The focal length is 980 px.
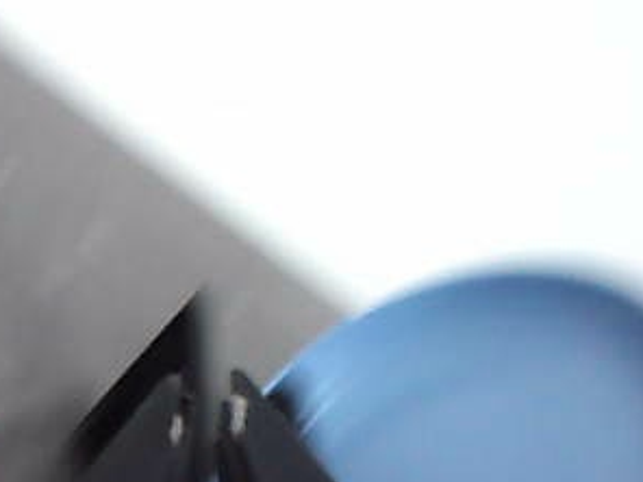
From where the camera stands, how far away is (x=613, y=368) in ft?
1.274

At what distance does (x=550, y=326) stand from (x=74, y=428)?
0.196 meters

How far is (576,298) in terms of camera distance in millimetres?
415

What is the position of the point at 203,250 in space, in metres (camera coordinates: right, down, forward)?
(-0.078, 0.007, 0.648)

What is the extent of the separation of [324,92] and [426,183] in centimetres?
10.4

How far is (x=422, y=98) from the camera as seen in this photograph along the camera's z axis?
732 millimetres

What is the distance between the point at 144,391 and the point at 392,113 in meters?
0.399

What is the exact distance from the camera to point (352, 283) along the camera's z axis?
79.6 centimetres

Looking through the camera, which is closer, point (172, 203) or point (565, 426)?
point (565, 426)

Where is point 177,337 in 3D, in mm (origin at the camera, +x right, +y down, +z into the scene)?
(-57, 39, 393)

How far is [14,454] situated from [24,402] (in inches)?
1.19

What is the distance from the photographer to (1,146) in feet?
1.761

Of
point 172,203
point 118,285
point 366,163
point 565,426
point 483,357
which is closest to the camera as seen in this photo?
point 565,426

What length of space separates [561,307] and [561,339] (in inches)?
0.57

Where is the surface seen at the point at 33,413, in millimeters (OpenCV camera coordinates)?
(-112, 67, 380)

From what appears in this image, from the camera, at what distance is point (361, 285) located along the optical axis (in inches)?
31.19

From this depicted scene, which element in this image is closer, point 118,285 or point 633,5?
point 118,285

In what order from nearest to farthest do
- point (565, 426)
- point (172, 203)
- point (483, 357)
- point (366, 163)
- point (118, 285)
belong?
1. point (565, 426)
2. point (483, 357)
3. point (118, 285)
4. point (172, 203)
5. point (366, 163)

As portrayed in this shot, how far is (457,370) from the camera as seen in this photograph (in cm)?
42.5

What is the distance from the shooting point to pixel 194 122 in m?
0.744

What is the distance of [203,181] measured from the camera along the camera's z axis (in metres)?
0.753

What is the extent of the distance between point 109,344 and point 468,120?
0.369 meters

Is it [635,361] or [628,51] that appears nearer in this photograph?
[635,361]
